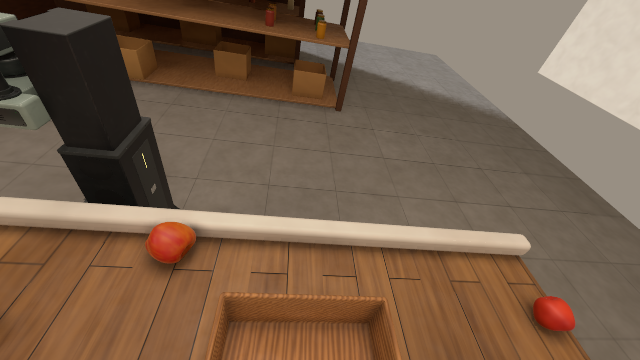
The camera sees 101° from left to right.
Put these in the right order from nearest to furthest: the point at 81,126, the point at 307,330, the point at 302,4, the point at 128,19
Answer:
the point at 307,330
the point at 81,126
the point at 302,4
the point at 128,19

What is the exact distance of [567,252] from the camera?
2340mm

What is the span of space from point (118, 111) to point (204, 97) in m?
2.483

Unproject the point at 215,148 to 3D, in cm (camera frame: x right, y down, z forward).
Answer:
(-101.0, -30.4, 259.1)

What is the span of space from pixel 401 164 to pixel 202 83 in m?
2.675

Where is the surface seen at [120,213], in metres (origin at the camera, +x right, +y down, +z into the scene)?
(-0.600, 0.101, 0.806)

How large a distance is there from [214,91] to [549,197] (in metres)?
4.087

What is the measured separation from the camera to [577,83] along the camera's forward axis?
20.931 ft

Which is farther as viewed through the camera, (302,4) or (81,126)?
(302,4)

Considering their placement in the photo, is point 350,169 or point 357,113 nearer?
point 350,169

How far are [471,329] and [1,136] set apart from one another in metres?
3.513

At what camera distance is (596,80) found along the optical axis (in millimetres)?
5991

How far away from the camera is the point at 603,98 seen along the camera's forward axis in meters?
5.826

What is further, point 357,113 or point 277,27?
point 357,113

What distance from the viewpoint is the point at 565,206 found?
285.6cm

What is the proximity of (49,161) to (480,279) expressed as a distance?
9.803ft

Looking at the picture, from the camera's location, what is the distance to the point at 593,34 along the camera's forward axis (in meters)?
6.138

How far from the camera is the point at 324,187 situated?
2437 mm

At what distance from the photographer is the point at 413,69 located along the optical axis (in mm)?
5678

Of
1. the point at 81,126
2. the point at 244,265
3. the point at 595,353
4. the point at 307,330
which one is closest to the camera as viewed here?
the point at 307,330

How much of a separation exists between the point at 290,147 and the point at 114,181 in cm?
184.2

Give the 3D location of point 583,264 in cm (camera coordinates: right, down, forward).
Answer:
(222.5, 71.4, 226.5)

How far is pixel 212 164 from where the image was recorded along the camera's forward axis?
241.4 cm
